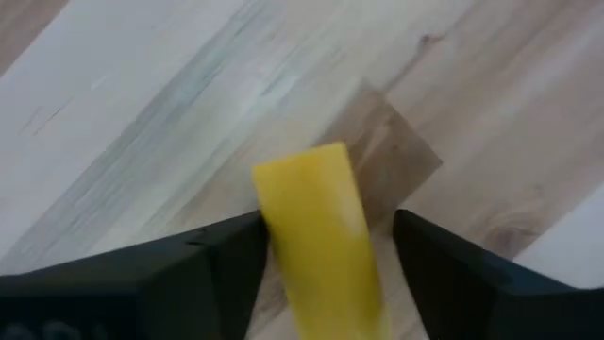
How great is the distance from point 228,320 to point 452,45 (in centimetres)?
10.0

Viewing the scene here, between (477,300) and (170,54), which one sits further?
(170,54)

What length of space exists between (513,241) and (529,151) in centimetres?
3.2

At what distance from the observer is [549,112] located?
9.7 centimetres

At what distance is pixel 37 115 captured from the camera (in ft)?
0.352

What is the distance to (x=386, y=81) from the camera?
98 mm

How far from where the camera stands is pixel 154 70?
102 millimetres

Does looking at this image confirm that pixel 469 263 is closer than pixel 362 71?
Yes

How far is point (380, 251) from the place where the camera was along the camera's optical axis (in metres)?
0.109

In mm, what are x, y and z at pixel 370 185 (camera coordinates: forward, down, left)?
(105, 4, -22)

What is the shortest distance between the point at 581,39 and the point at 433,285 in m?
0.088

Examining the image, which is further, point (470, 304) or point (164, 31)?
point (164, 31)

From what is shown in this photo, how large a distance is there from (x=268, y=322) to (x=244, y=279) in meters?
0.051

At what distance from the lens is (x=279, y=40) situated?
0.320 ft

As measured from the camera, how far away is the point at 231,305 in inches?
2.70

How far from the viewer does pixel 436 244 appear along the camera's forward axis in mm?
78

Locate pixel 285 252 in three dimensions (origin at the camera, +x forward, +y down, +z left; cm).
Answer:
(8.4, 2.2, 0.5)

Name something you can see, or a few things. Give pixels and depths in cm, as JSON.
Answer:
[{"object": "yellow bar block", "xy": [321, 235], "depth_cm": 8.0}]
